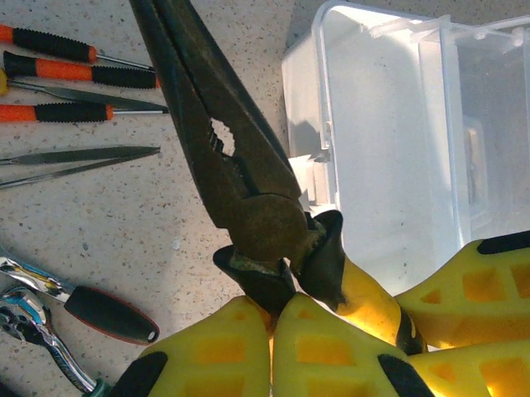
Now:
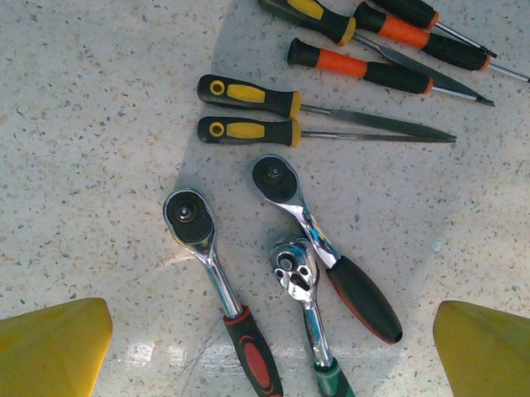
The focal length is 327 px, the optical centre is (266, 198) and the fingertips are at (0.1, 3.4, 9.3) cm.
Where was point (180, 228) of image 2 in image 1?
out of view
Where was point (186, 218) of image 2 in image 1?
out of view
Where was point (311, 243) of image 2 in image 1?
[31, 288]
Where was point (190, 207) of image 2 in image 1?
out of view
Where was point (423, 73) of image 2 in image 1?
[99, 103]
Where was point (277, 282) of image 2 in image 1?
[10, 335]
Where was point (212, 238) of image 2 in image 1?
out of view
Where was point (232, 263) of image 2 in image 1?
out of view
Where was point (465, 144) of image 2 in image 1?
[171, 151]
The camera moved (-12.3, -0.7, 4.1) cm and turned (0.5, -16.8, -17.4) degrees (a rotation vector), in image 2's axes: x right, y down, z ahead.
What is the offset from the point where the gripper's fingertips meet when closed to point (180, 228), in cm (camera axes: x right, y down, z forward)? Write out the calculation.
Match in image 1: out of view, so can't triangulate
Estimated depth ≈ 18.8 cm
Right of the camera = (x - centre x) * depth / focal length = (180 - 266) * 18.8 / 327 = -4.9 cm
Down from the camera = (y - centre y) * depth / focal length = (228 - 198) * 18.8 / 327 = 1.7 cm
Offset = (right, down, depth) - fingertips = (-4.9, 1.7, 18.8) - (0.1, 3.4, 9.3) = (-5.0, -1.7, 9.5) cm
Between the fingers? no
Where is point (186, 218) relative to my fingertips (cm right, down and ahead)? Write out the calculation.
Match in image 1: out of view, so can't triangulate
Estimated depth ≈ 18.8 cm
Right of the camera = (x - centre x) * depth / focal length = (186 - 266) * 18.8 / 327 = -4.6 cm
Down from the camera = (y - centre y) * depth / focal length = (218 - 198) * 18.8 / 327 = 1.1 cm
Offset = (right, down, depth) - fingertips = (-4.6, 1.1, 18.8) - (0.1, 3.4, 9.3) = (-4.7, -2.3, 9.5) cm
Between the fingers? no
